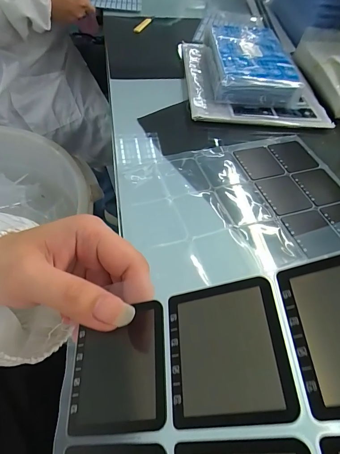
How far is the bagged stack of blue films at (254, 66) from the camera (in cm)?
50.1
